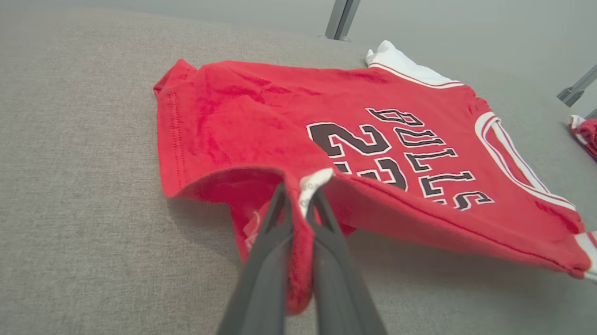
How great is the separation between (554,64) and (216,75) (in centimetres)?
126.8

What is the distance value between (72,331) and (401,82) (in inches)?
16.00

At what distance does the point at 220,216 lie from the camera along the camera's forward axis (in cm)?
21.5

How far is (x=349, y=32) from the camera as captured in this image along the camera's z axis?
2.552 ft

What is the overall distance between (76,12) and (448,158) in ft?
1.610

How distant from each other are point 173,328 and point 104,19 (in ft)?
1.256

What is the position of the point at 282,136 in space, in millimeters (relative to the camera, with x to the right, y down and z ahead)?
(-13, -29, 255)

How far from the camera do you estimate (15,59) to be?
0.903 feet

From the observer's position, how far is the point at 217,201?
0.205 metres

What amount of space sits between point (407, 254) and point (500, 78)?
1.643 feet

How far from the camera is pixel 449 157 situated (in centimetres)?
29.7

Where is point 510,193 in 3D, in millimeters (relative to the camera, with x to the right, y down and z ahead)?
(226, 28, 287)

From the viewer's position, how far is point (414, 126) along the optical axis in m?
0.320

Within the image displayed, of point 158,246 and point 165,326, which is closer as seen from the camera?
point 165,326

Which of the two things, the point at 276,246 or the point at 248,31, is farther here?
the point at 248,31

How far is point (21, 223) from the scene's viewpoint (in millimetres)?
182

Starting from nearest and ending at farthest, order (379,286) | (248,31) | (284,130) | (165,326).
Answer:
(165,326), (379,286), (284,130), (248,31)

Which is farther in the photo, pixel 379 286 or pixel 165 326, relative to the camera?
pixel 379 286

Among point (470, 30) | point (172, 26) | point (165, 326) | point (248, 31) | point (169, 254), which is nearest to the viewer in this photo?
point (165, 326)

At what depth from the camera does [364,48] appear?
0.462 metres

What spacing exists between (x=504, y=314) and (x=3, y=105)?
1.511ft

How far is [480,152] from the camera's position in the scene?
0.319 meters

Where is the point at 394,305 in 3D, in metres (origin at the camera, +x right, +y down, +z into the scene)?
(0.073, 0.104, 0.208)
